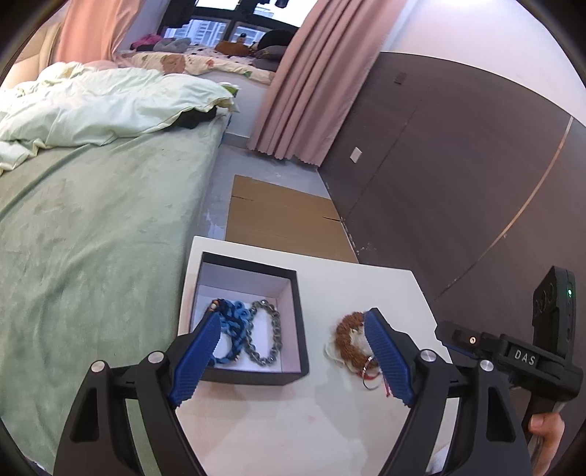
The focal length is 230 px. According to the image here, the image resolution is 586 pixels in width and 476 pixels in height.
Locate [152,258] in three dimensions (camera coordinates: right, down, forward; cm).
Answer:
(-18.1, 1.0, 25.0)

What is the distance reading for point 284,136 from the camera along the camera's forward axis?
1462 mm

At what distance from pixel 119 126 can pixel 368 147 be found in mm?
1270

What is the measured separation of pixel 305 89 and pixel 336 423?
1619mm

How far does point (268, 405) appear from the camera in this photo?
0.19 meters

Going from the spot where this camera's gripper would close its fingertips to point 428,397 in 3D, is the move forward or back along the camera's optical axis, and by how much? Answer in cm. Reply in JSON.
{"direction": "back", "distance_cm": 8.1}

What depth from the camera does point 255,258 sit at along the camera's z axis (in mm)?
321

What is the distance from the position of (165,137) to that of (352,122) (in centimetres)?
134.9

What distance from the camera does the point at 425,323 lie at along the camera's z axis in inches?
14.24

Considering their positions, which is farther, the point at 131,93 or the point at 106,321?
the point at 131,93

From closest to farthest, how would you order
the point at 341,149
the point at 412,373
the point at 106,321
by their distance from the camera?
the point at 412,373, the point at 106,321, the point at 341,149

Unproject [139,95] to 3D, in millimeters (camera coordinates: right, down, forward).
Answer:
(-486, -495, 456)

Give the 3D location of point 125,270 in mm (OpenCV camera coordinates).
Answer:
(-204, 24, 218)

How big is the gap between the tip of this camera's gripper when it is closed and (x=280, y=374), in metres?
0.07

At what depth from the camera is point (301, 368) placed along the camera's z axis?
180mm

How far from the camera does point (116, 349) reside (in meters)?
0.16

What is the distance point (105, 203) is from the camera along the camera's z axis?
0.26 m

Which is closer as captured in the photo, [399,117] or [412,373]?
[412,373]

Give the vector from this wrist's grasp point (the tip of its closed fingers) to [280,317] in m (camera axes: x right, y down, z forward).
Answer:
(-0.014, 0.043, 0.125)

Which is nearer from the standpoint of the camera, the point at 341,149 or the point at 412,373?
the point at 412,373

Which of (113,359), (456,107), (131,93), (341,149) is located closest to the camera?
(113,359)

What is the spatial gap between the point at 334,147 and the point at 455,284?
4.446 ft

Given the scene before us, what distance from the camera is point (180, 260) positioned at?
278mm

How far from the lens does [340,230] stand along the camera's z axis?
1316 mm

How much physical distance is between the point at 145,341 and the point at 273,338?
14.3cm

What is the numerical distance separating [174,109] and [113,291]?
0.54m

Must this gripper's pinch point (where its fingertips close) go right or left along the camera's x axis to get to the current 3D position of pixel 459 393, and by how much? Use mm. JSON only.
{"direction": "right", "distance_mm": 63}
